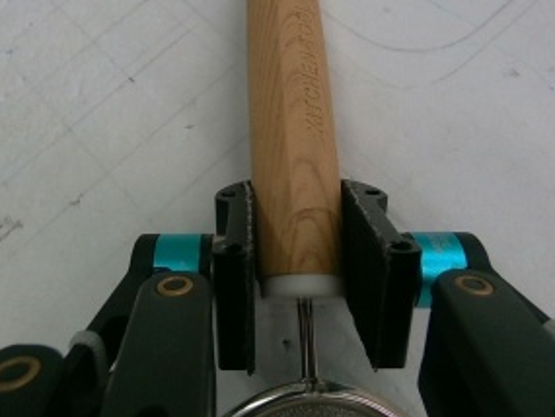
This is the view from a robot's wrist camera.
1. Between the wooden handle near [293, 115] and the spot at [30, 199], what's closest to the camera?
wooden handle near [293, 115]
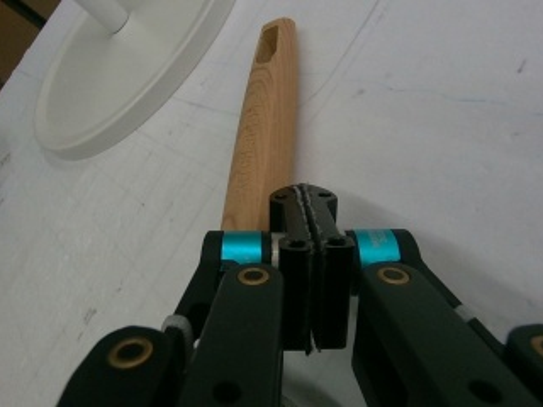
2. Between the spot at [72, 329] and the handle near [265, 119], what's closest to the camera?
handle near [265, 119]
